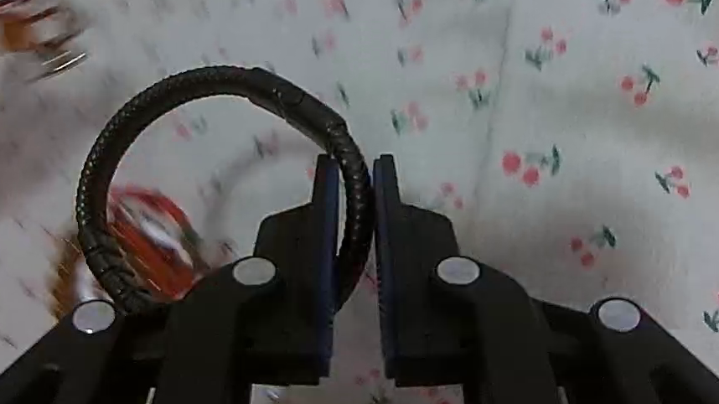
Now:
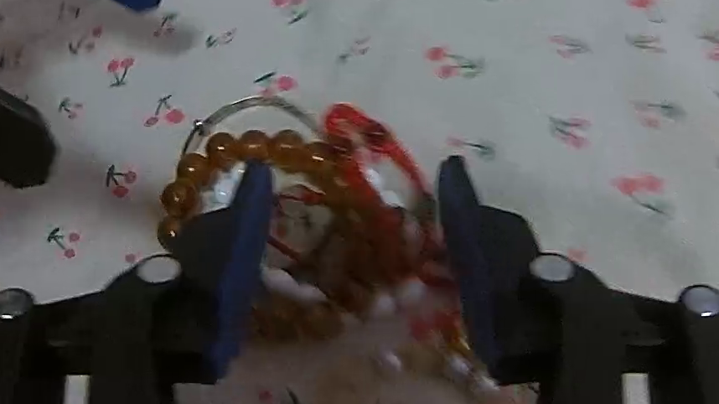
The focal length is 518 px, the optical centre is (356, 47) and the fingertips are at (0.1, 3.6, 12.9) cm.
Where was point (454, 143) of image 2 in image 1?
[199, 189]
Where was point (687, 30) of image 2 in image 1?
[375, 10]
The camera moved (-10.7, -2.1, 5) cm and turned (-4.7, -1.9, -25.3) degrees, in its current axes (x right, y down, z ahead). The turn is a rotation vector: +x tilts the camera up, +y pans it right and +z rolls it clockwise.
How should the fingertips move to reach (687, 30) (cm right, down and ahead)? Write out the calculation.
Match in image 1: (375, 10)
Lens distortion: too large to triangulate
Depth ≈ 17.7 cm
Right of the camera ≈ 13.3 cm
Down from the camera ≈ -0.7 cm
From the fingertips = (right, down, depth) - fingertips = (13.3, -0.7, 17.7) - (0.1, 3.6, 12.9) = (13.2, -4.3, 4.8) cm
Between the fingers? no
